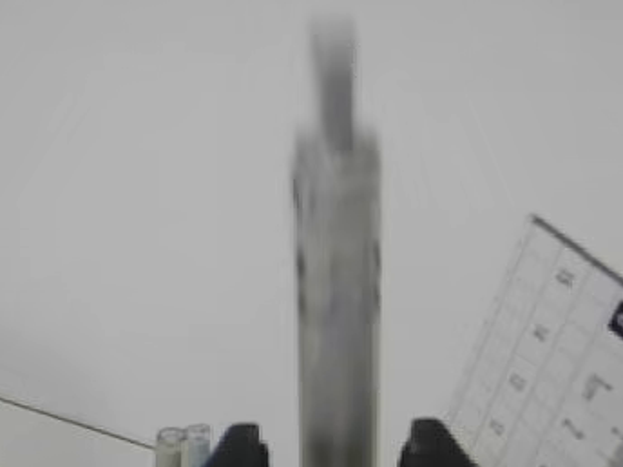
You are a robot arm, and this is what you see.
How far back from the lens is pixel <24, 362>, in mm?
about 396 millimeters

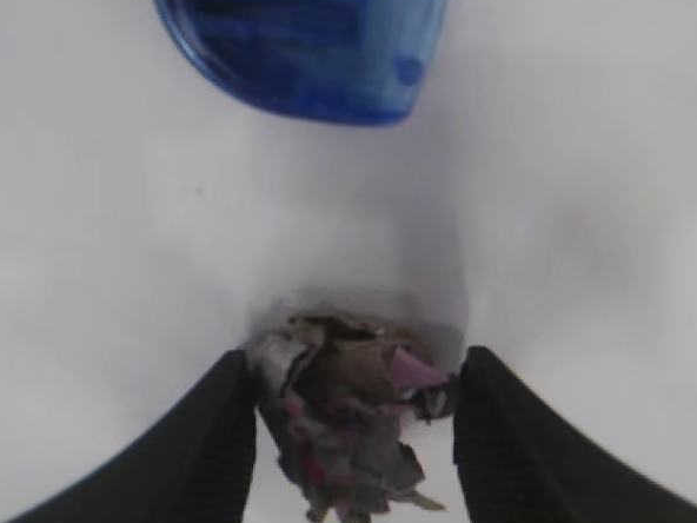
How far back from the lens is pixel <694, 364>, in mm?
about 130 millimeters

